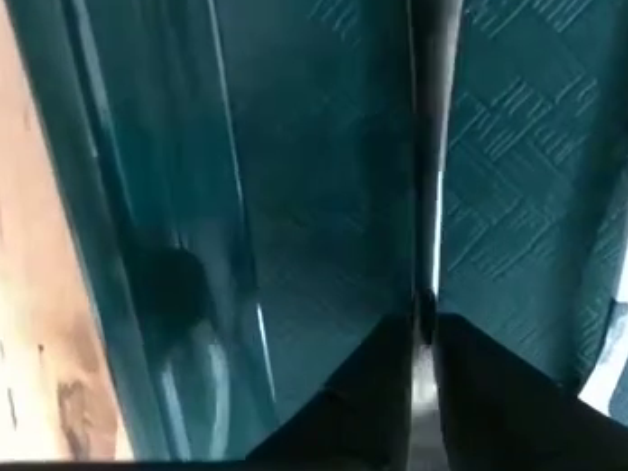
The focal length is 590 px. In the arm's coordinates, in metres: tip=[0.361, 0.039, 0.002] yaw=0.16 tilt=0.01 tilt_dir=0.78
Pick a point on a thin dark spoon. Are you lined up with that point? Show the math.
Thin dark spoon: pixel (430, 130)
Where the gripper would land: (427, 327)
Error right in the image ≈ -0.001 m
Error up in the image ≈ 0.039 m
Image right, in the arm's axes = (cos(yaw), sin(yaw)) = (cos(0.16), sin(0.16)) = (0.987, 0.159)
Image up, in the arm's axes = (-sin(yaw), cos(yaw)) = (-0.159, 0.987)
Move = error right × image right + error up × image up = -0.001 × (0.987, 0.159) + 0.039 × (-0.159, 0.987) = (-0.007, 0.038) m
New position = tip + move = (0.361, 0.039) + (-0.007, 0.038) = (0.354, 0.077) m
Length of the move = √((-0.007)² + 0.038²) = 0.039 m
Lined up (within 0.02 m)? 0.039 ≥ 0.02, so no
